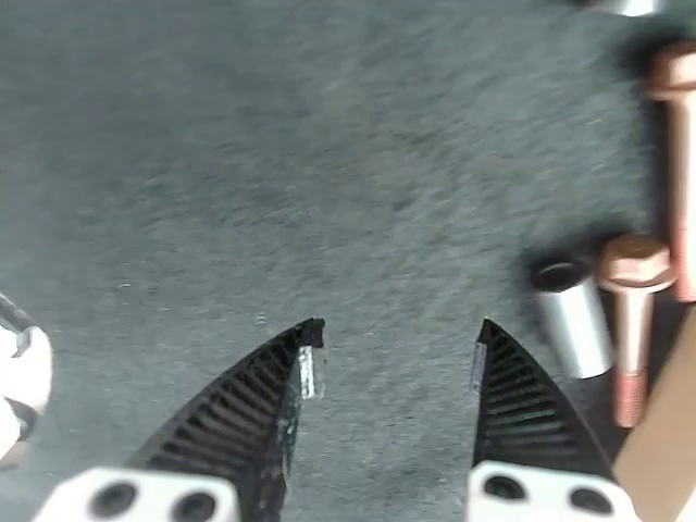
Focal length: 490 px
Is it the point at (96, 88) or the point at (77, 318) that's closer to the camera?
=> The point at (96, 88).
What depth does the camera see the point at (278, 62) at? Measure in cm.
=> 13.9 cm.
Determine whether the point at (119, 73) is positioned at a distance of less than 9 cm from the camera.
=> No.
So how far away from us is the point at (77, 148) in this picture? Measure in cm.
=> 15.4 cm.
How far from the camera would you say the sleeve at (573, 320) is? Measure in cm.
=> 16.6 cm.
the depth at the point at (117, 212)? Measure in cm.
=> 16.4 cm.
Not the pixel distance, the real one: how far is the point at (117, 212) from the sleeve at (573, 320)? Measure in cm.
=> 15.6 cm.
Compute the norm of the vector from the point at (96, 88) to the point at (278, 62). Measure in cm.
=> 5.5 cm.
